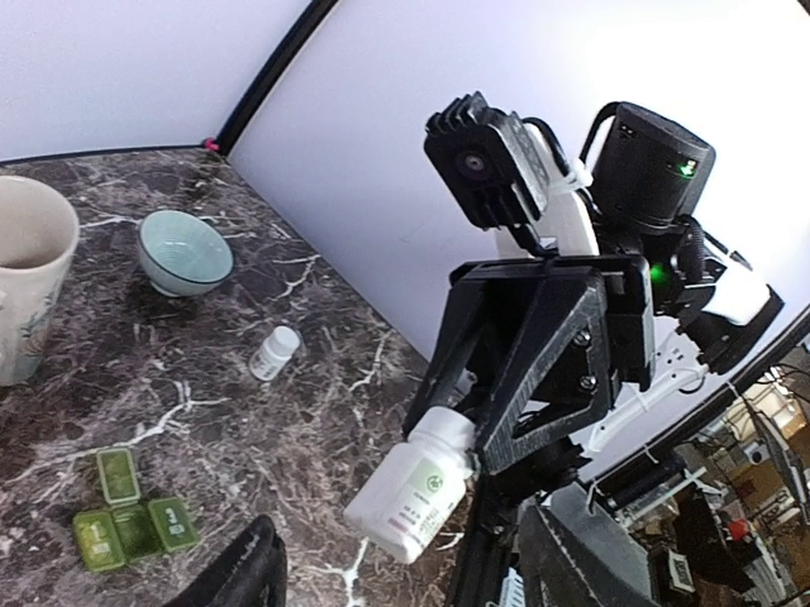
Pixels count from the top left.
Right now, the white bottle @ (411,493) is 3.0 centimetres from the gripper tips.
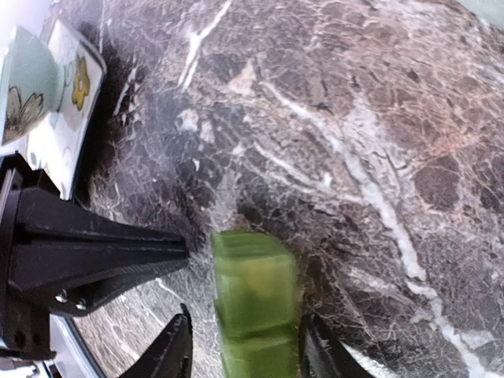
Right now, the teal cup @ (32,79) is 24.2 centimetres from the gripper tips.
